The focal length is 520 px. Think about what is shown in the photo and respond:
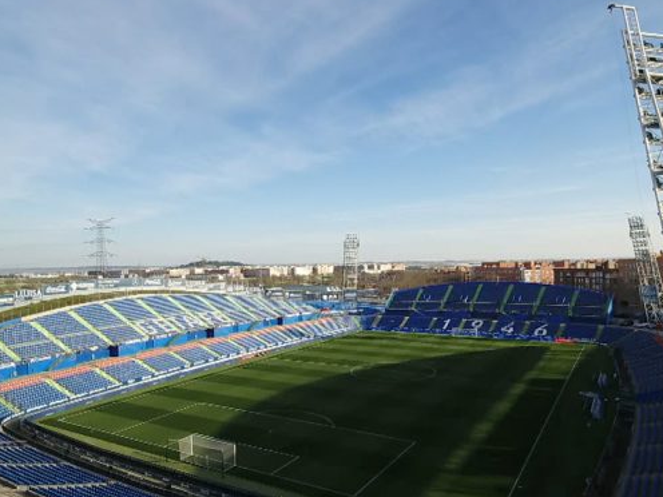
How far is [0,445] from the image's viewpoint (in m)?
28.4

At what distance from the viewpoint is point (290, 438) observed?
3064cm

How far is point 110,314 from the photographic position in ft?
176

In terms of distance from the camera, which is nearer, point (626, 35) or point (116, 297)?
point (626, 35)

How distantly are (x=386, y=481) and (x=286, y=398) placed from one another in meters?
15.6

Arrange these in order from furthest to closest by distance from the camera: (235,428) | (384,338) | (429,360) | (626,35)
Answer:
(384,338) > (429,360) > (235,428) > (626,35)

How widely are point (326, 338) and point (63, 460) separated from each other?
43.1 m

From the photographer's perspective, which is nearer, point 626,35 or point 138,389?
point 626,35

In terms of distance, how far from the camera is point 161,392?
4193 cm

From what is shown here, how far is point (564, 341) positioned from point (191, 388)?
4395 centimetres

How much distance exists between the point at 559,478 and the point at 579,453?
3.80m

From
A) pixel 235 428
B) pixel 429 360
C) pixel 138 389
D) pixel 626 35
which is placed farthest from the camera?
pixel 429 360

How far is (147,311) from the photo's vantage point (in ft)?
187

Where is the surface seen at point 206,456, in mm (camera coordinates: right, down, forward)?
(-6733, 11206, 27509)

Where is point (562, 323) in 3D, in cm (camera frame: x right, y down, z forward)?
(2924, 974, 6760)

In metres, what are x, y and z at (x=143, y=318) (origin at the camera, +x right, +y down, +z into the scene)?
(-20.15, 7.59, 55.17)

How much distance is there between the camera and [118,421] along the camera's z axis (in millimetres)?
34553

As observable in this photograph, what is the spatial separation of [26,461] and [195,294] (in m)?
41.7

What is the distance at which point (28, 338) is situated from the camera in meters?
44.5

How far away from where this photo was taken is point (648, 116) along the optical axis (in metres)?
15.6

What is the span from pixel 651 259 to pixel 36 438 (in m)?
67.4

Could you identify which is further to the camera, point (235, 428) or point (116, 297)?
point (116, 297)

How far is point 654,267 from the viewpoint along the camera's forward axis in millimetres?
63879
